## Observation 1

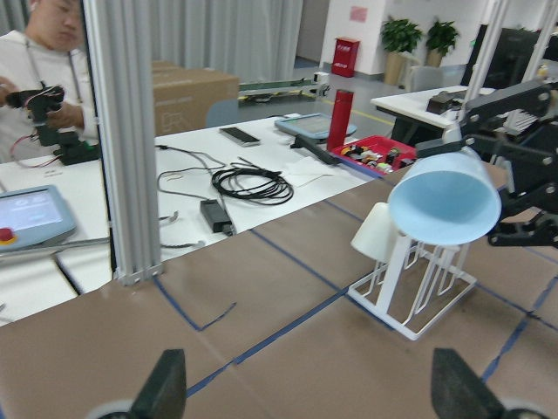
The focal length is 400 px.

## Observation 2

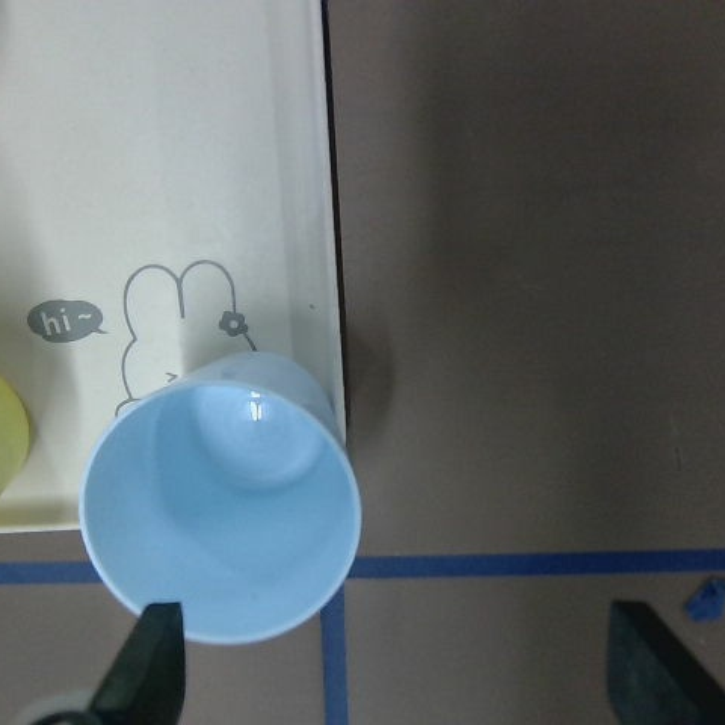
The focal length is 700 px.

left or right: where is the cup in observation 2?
left
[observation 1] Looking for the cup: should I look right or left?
right
